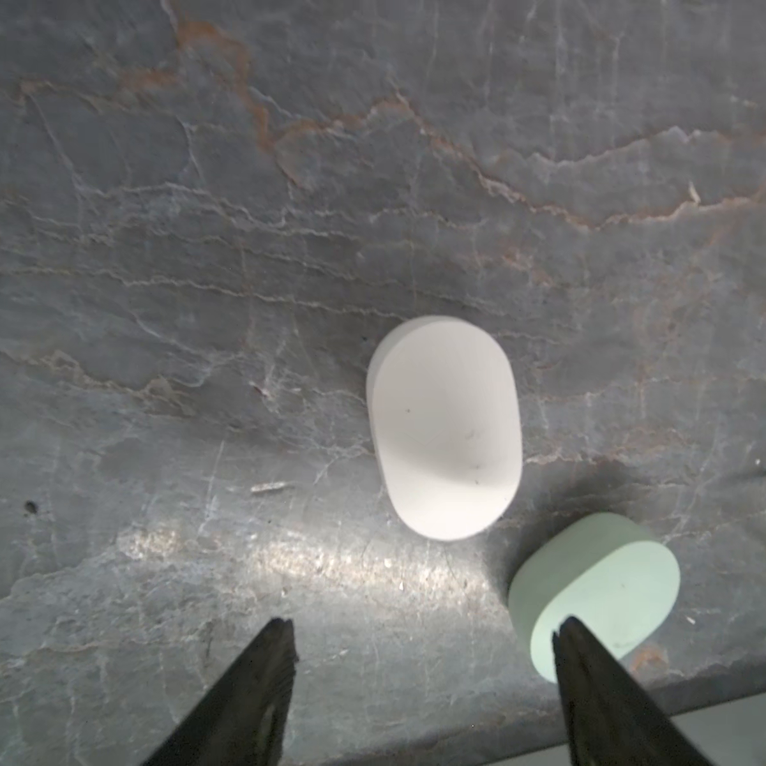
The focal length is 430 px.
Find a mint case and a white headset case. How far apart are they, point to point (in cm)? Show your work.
Mint case: pixel (594, 585), depth ~ 13.8 cm
White headset case: pixel (442, 428), depth ~ 11.7 cm
Offset across the image ~ 7.0 cm
Depth offset = 13.8 - 11.7 = 2.1 cm
Distance = sqrt(offset across the image**2 + depth offset**2) = sqrt(7.0**2 + 2.1**2) = 7.3 cm
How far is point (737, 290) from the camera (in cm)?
15.5
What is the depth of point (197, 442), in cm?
12.4
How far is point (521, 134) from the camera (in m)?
0.125
